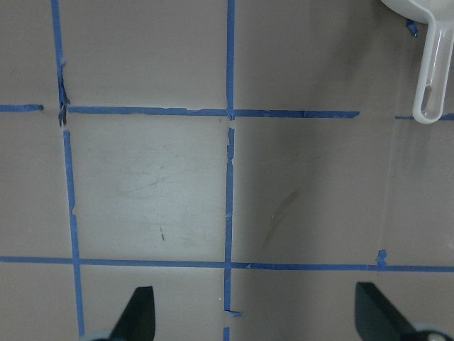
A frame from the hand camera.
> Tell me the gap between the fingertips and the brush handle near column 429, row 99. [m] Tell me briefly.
approx 0.357 metres
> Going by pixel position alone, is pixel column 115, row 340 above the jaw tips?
No.
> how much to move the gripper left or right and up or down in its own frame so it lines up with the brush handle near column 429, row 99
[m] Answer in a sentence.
Shift 0.226 metres to the right and 0.117 metres up.
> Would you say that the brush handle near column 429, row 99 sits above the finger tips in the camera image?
Yes.
